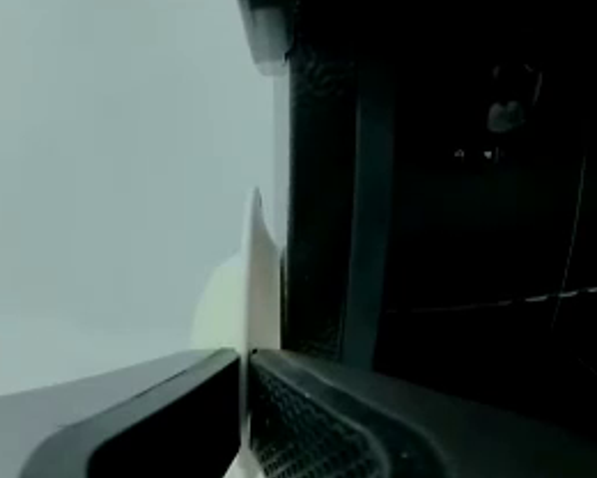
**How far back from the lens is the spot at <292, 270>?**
14.0 cm.

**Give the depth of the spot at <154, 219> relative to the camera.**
63.2 cm.

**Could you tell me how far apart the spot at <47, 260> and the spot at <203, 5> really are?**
61.9 cm.

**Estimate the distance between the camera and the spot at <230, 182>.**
62.7 cm.

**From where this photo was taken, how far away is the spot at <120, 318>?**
68.7 cm.

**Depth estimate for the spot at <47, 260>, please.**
63.4 cm.

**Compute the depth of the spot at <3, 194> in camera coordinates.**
58.1 cm.

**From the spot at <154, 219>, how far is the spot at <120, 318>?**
24.3 cm.

